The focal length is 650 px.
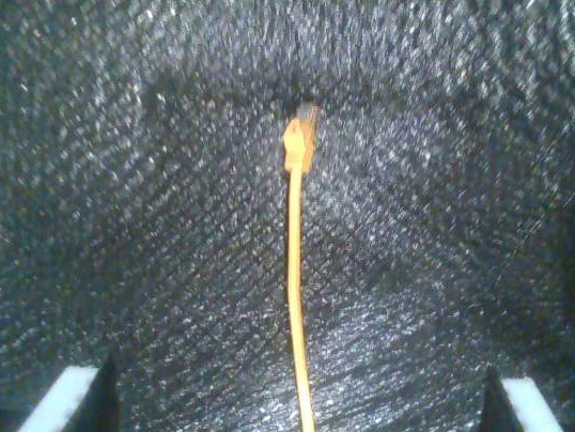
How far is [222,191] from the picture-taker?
13.43 inches

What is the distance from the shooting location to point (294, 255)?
341mm

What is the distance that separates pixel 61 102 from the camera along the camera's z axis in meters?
0.34

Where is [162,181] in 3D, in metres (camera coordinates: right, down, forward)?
(-0.065, -0.018, 0.340)

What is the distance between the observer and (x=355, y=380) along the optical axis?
1.115 feet

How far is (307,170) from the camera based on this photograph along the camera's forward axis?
33.8cm

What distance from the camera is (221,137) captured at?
34.2 cm

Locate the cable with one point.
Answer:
(294, 287)

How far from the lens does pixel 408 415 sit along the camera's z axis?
340 mm

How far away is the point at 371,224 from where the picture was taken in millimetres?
345

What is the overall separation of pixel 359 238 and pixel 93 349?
148 mm

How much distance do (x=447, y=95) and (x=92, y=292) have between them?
0.699 feet

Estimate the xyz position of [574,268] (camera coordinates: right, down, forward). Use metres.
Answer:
(0.156, 0.029, 0.352)

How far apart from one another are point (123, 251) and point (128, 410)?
0.08 m

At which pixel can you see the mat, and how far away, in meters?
(112, 180), 0.339 meters

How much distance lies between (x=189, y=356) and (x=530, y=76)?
236mm
